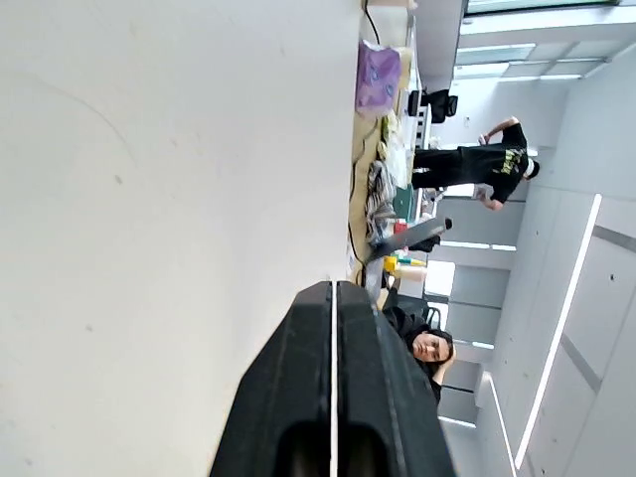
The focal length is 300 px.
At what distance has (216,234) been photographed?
217 mm

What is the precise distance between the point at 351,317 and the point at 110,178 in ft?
0.455

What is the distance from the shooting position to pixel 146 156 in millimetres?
157

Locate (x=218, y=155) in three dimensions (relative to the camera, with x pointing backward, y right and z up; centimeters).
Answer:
(-20.9, -7.7, 7.5)

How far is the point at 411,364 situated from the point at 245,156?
21.9 cm

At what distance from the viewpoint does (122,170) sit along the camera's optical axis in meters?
0.146

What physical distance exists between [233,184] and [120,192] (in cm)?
9.0

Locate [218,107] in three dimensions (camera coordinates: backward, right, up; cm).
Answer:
(-20.3, -7.4, 10.5)

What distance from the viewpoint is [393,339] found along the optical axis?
6.9 centimetres

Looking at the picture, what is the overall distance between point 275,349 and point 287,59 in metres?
0.298

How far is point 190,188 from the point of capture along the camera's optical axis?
0.619 feet

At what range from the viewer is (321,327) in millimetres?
69

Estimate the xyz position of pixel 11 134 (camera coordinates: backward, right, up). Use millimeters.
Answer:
(-107, -115, 46)

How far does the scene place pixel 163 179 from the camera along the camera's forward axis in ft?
0.556

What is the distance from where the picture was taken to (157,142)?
0.163 metres

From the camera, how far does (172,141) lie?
17.2 cm

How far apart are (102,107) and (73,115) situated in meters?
0.014

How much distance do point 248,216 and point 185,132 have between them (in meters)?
0.083
